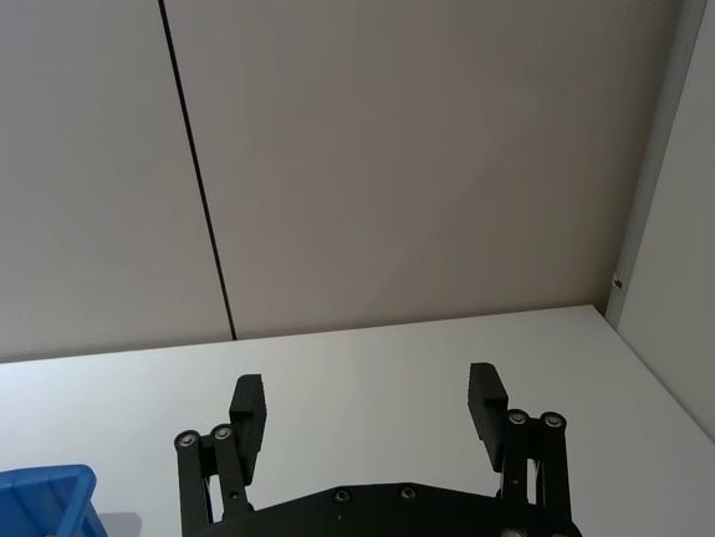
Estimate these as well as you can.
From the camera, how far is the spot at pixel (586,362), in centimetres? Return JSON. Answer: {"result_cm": 51.0}
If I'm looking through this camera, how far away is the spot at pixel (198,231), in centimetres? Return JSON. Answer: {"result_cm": 49.7}
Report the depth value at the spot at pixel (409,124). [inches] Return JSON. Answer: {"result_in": 18.0}
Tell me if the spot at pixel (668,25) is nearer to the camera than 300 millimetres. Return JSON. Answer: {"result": false}
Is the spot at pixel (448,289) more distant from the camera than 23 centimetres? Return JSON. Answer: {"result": true}
